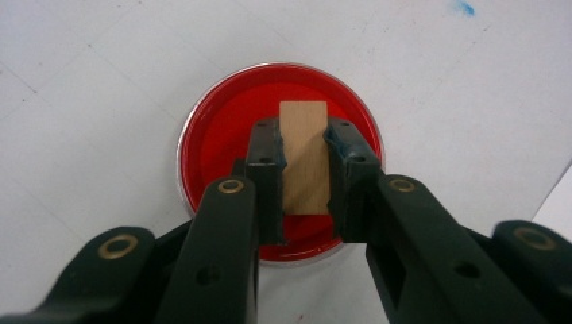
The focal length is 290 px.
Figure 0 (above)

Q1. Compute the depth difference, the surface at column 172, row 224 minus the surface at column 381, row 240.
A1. roughly 3.9 centimeters

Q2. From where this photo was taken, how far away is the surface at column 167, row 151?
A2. roughly 12.2 centimeters

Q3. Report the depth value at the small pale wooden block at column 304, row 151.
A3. roughly 10.0 centimeters

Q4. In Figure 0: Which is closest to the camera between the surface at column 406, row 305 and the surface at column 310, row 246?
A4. the surface at column 406, row 305

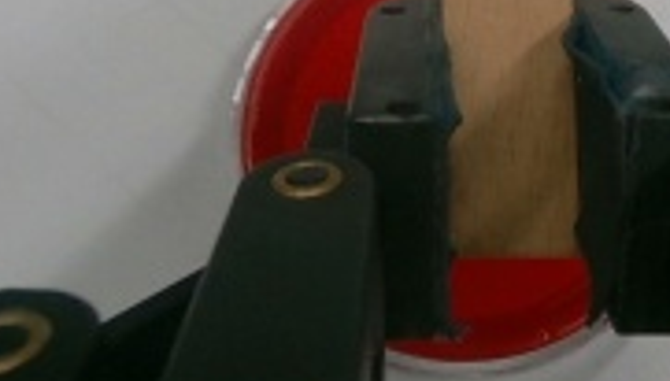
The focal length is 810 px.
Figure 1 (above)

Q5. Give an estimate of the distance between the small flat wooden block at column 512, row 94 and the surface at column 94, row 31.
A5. roughly 9.3 centimeters

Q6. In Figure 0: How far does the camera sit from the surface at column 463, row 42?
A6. roughly 14.1 centimeters

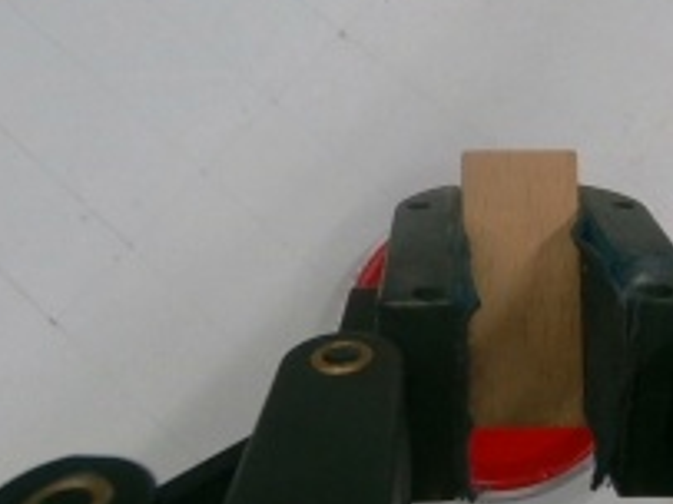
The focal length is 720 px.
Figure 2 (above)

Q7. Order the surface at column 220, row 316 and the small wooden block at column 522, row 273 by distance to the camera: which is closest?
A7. the small wooden block at column 522, row 273

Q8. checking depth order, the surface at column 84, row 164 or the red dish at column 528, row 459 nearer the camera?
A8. the red dish at column 528, row 459

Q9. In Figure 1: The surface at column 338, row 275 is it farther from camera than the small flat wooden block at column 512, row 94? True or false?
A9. false

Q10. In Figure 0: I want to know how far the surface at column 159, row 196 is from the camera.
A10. roughly 11.8 centimeters

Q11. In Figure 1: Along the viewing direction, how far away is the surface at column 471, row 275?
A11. roughly 13.2 centimeters

